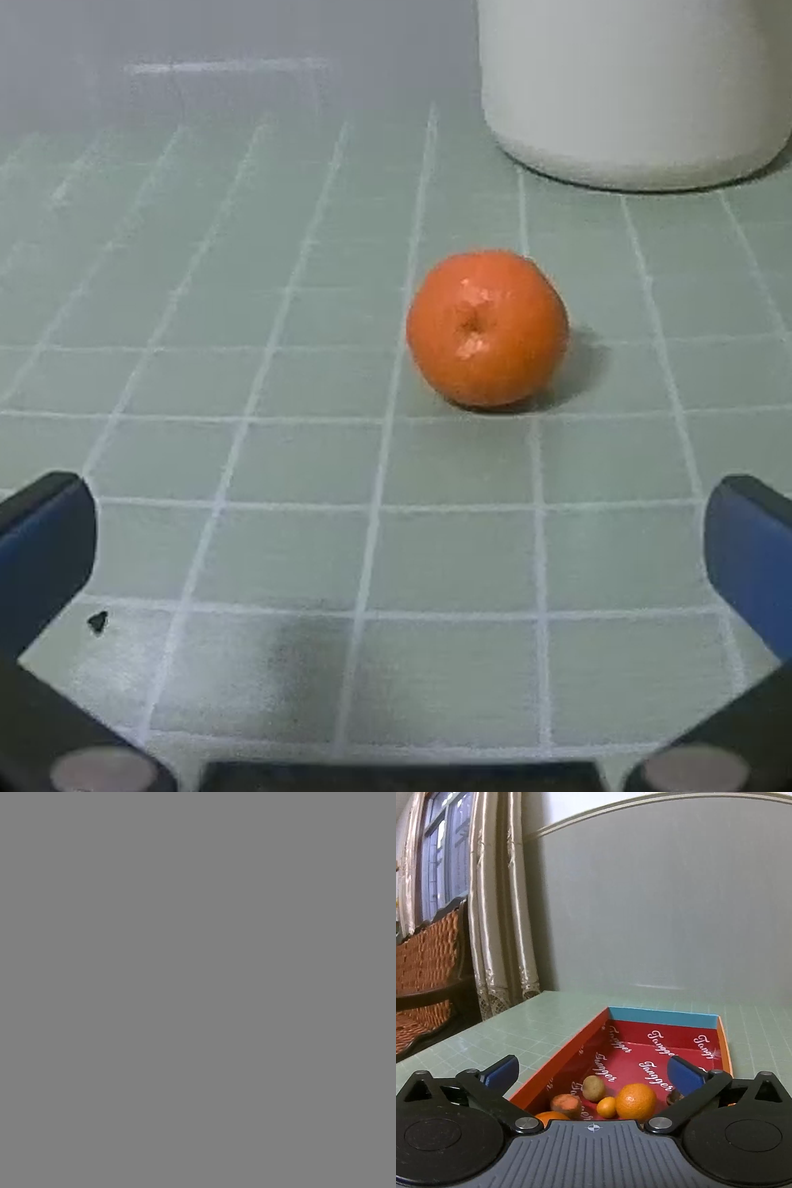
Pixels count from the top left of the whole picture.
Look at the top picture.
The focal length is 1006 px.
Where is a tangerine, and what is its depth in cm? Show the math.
Pixel: (490, 328)
Edge pixels: (407, 346), (567, 314)
Size in pixels = √((567 - 407)² + (346 - 314)²) = 163 px
True size ≈ 3.8 cm
Distance from the camera = focal length × true size / size in pixels = 1006 × 3.8 / 163 = 23.5 cm
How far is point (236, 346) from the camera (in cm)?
27.7
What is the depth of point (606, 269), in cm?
30.2
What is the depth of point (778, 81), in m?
0.341
